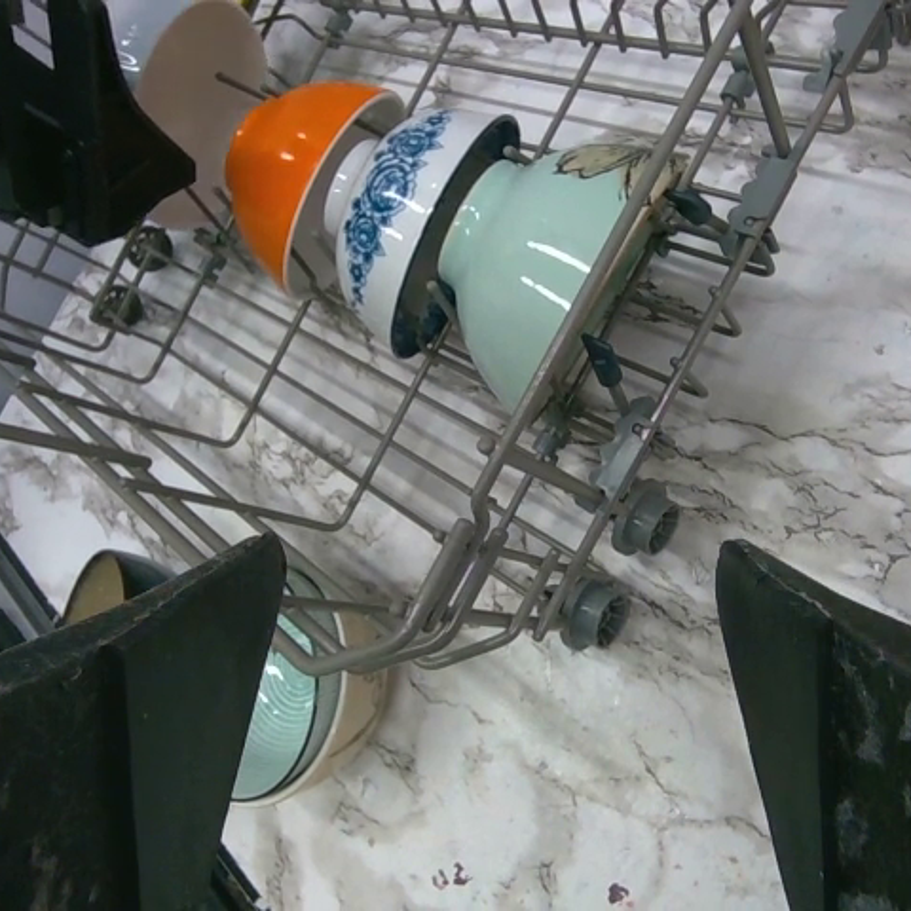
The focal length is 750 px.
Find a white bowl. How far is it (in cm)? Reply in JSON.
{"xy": [393, 219], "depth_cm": 29.0}
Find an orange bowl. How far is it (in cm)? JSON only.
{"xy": [293, 137], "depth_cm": 33.9}
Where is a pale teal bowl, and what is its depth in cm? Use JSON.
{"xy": [532, 226], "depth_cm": 25.3}
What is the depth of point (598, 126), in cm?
42.0
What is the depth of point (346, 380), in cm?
46.6
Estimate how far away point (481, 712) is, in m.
0.366
